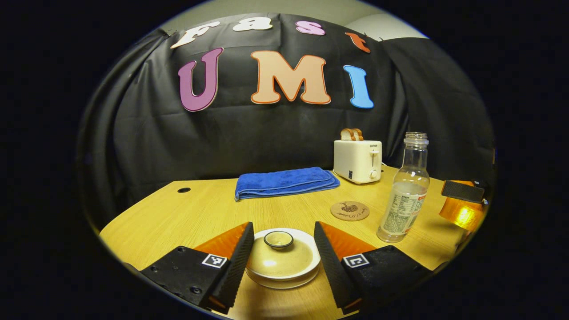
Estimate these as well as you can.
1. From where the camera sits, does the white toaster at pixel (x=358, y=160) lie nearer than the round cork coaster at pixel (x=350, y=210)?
no
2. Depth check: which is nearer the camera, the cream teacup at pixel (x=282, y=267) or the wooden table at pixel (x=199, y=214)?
the cream teacup
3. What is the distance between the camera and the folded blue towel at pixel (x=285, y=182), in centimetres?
I'd estimate 47.0 cm.
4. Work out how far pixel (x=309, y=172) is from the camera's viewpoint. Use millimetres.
Maybe 540 mm.
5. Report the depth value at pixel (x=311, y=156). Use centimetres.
Depth: 60.0 cm.
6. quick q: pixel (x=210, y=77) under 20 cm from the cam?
no
